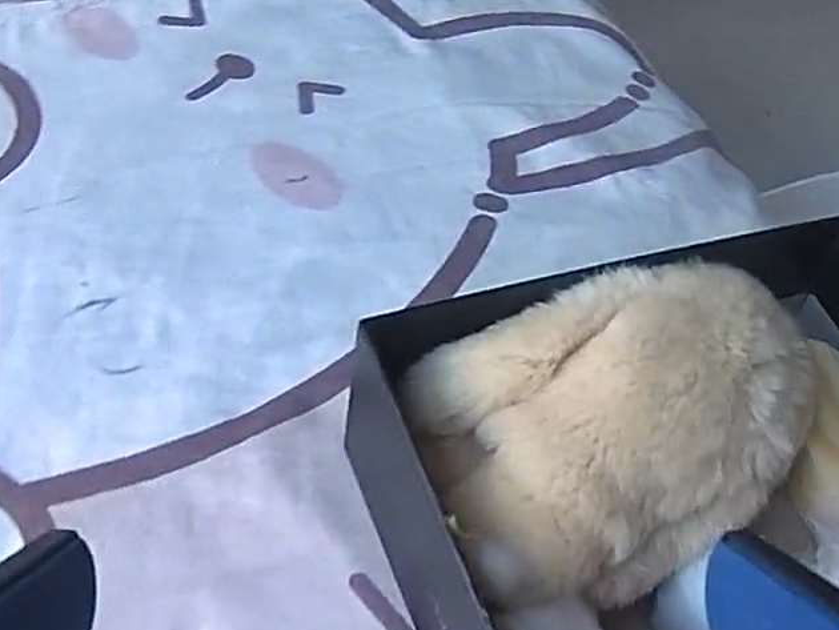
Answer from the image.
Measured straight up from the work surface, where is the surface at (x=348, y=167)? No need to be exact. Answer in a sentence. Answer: Its height is 0 inches.
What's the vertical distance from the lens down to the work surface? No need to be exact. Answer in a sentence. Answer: It's 12 inches up.
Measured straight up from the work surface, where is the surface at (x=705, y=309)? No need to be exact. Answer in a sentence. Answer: Its height is 3 inches.
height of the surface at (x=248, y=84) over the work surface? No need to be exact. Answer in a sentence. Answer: Its height is 0 inches.
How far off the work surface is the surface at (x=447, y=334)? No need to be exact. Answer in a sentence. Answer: It's 2 inches up.
